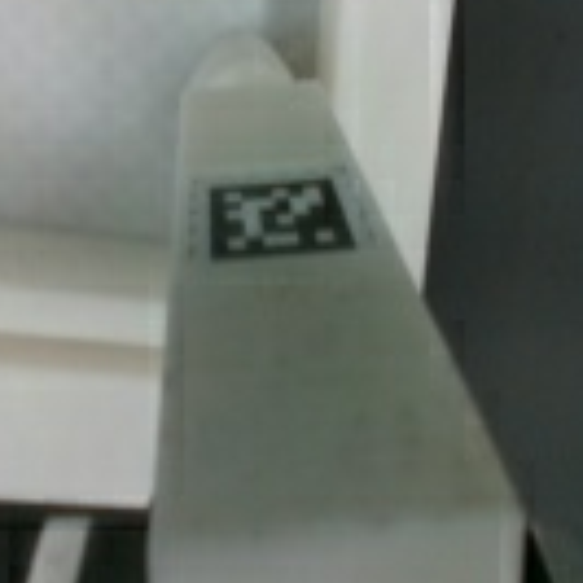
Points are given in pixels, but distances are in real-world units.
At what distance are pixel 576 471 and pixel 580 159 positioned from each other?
0.059 metres

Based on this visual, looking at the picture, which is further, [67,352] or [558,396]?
[558,396]

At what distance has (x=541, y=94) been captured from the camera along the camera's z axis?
20.3cm

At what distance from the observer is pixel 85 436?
0.574 feet

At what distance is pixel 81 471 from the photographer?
6.95 inches

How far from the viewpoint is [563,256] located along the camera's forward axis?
8.46 inches

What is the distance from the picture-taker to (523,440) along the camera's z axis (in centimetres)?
22.6

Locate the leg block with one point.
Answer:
[291, 383]

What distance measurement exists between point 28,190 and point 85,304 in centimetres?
3.0

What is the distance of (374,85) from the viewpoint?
167 millimetres

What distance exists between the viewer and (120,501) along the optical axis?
181mm

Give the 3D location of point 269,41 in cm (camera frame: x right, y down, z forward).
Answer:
(-0.6, -3.8, 18.6)

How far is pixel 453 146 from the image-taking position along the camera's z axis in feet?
0.662

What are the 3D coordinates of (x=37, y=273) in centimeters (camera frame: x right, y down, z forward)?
(-6.4, -0.2, 17.2)

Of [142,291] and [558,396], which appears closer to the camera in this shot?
[142,291]

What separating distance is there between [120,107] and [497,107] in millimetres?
107

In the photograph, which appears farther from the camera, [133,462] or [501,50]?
[501,50]
